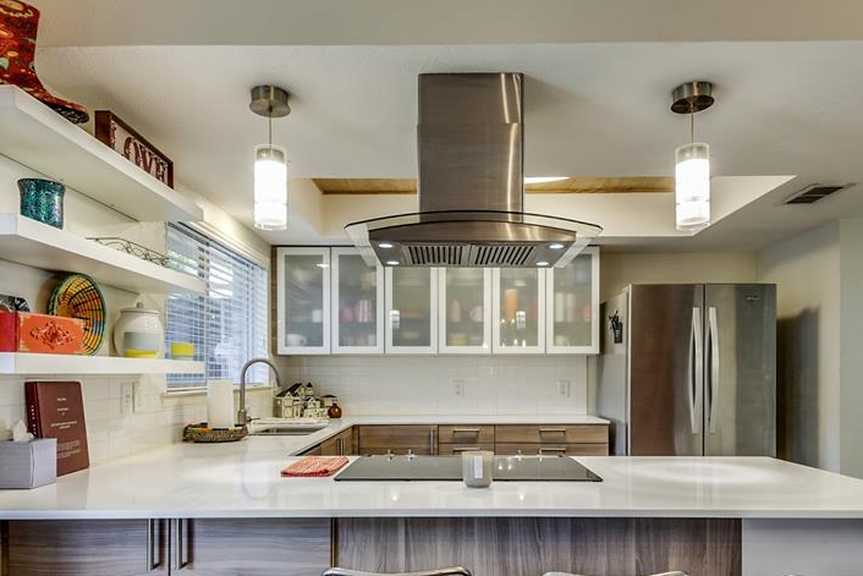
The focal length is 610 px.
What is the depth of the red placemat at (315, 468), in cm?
209.4
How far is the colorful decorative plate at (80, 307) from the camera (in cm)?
211.5
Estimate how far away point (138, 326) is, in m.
2.21
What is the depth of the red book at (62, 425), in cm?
200.8
